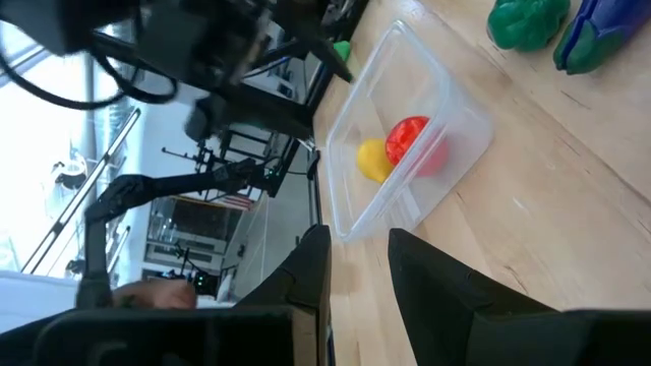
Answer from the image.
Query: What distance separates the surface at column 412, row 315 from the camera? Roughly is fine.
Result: 9 centimeters from the camera.
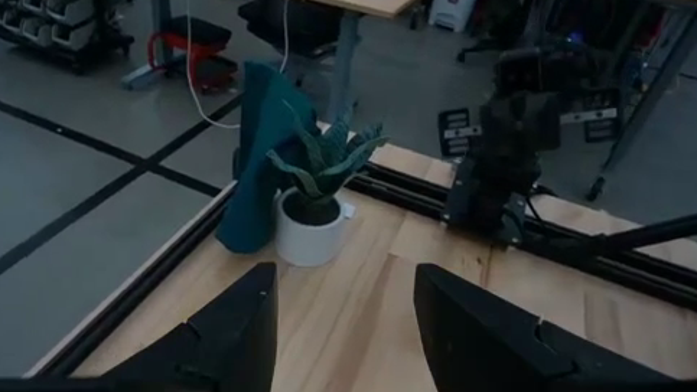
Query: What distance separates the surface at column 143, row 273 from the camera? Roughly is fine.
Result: 59 centimeters from the camera.
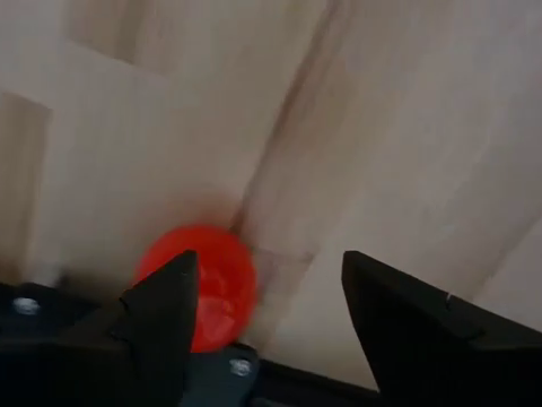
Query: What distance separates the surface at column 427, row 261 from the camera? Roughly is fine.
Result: 21 centimeters from the camera.
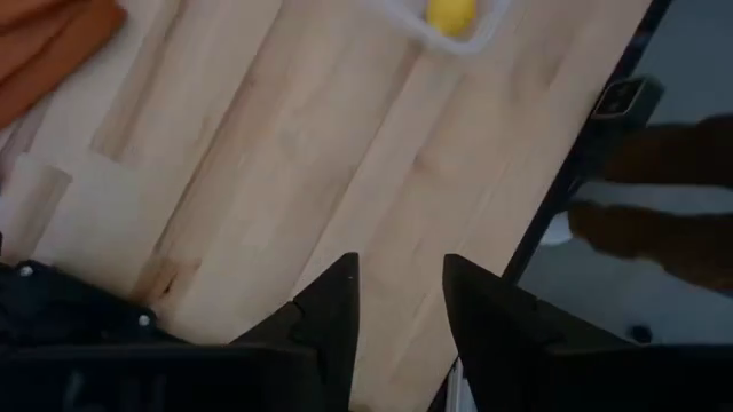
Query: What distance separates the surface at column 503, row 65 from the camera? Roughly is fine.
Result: 41 centimeters from the camera.
